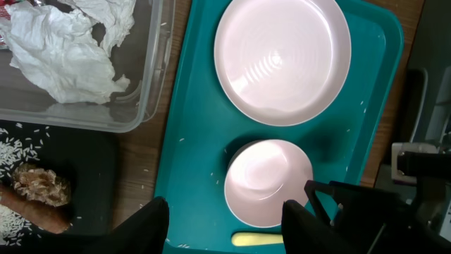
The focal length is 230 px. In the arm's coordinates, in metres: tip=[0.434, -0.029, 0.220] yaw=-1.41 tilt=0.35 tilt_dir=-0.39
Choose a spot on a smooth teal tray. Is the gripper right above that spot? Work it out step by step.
Smooth teal tray: pixel (210, 130)
Where the gripper would land: (194, 126)
Gap right in the picture ≈ 0.021 m
Gap up in the picture ≈ -0.004 m
Picture right, in the arm's axes = (cos(yaw), sin(yaw)) = (cos(-1.41), sin(-1.41)) = (0.160, -0.987)
Picture up, in the arm's axes = (-sin(yaw), cos(yaw)) = (0.987, 0.160)
Move = gap right * picture right + gap up * picture up = 0.021 * (0.160, -0.987) + (-0.004) * (0.987, 0.160) = (-0.001, -0.021) m
New position = tip + move = (0.434, -0.029) + (-0.001, -0.021) = (0.433, -0.050) m
Distance to move = sqrt((-0.001)^2 + (-0.021)^2) = 0.021 m
Lined up (within 0.02 m)? 0.021 >= 0.02, so no
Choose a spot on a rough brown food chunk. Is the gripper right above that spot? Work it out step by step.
Rough brown food chunk: pixel (38, 184)
Where the gripper would land: (194, 126)
Gap right in the picture ≈ -0.187 m
Gap up in the picture ≈ -0.062 m
Picture right, in the arm's axes = (cos(yaw), sin(yaw)) = (cos(-1.41), sin(-1.41)) = (0.160, -0.987)
Picture up, in the arm's axes = (-sin(yaw), cos(yaw)) = (0.987, 0.160)
Move = gap right * picture right + gap up * picture up = -0.187 * (0.160, -0.987) + (-0.062) * (0.987, 0.160) = (-0.091, 0.175) m
New position = tip + move = (0.434, -0.029) + (-0.091, 0.175) = (0.343, 0.146) m
Distance to move = sqrt((-0.091)^2 + 0.175^2) = 0.197 m
Lined up (within 0.02 m)? 0.197 >= 0.02, so no
